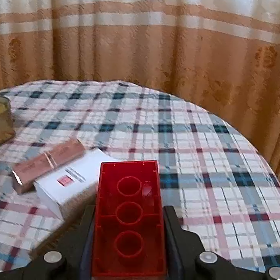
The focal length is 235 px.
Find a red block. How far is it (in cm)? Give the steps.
Pixel: (129, 221)
Edges: (94, 222), (163, 221)
Apparent span = √((163 - 94)² + (222 - 221)²) = 69 px
Physical span ≈ 3.1 cm
Depth = focal length × physical span / apparent span = 235 × 3.1 / 69 = 10.6 cm
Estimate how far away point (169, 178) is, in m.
0.237
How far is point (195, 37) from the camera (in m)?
0.542
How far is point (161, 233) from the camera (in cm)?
9.5
